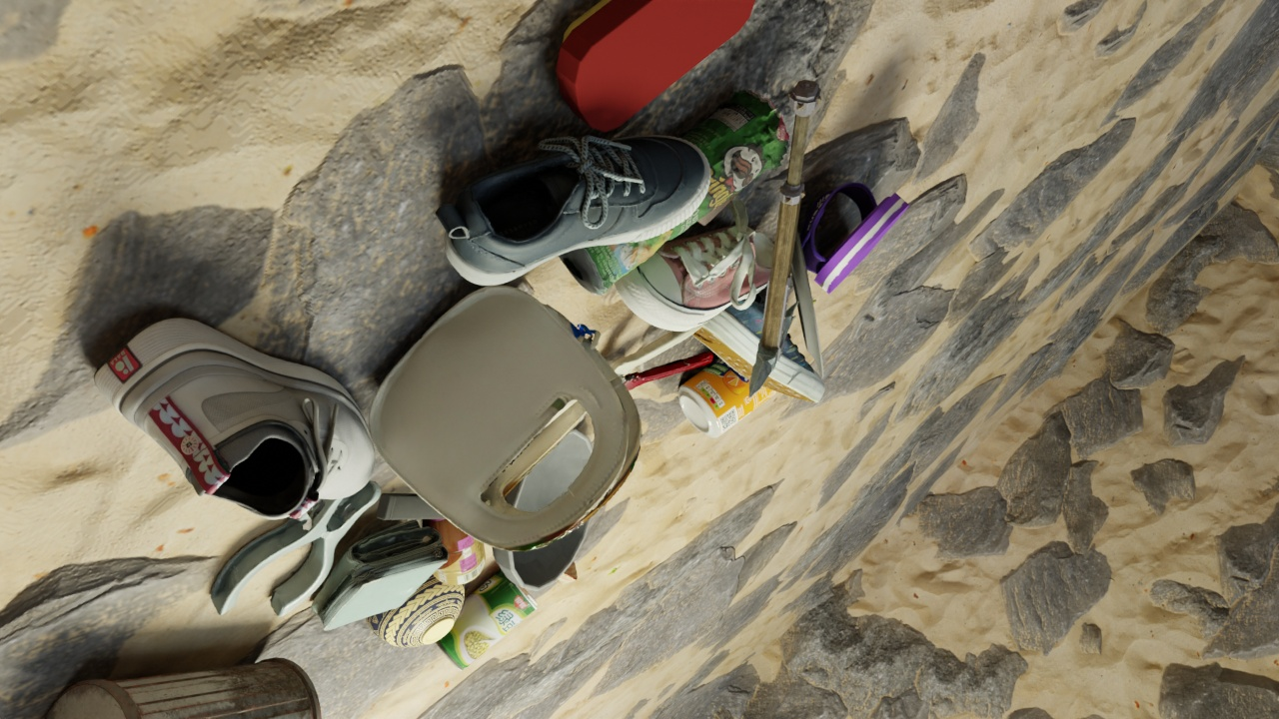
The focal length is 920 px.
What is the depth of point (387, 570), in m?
0.878
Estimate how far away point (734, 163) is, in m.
0.762
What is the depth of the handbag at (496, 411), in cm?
76.0
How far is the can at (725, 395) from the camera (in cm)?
115.5
